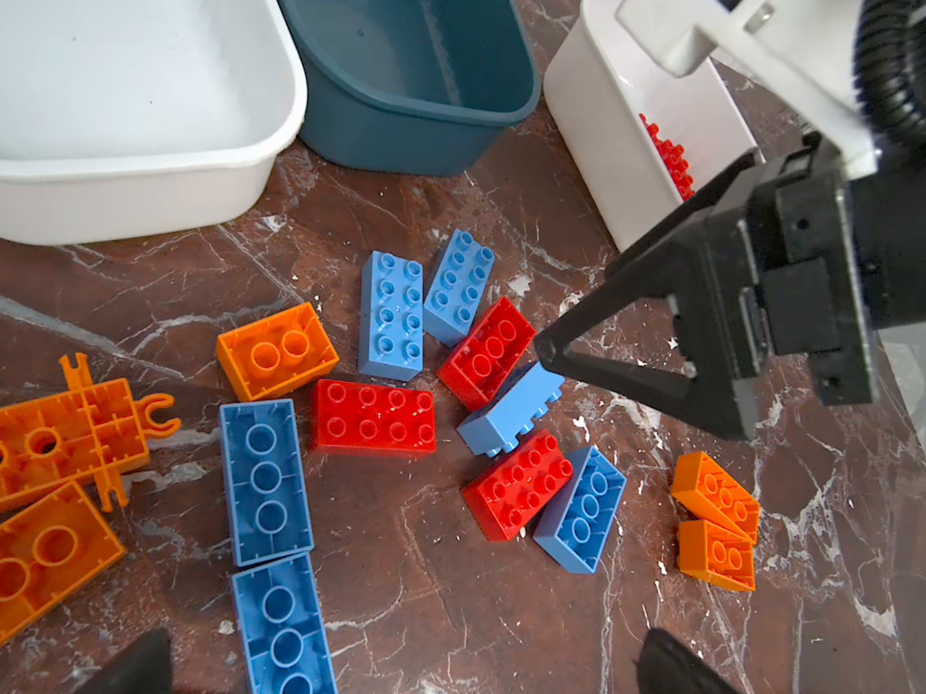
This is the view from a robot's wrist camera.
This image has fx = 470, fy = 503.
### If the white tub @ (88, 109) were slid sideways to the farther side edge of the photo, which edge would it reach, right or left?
right

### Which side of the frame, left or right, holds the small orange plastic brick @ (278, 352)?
left

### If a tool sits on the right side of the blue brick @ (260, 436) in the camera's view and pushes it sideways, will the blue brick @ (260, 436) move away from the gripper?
yes

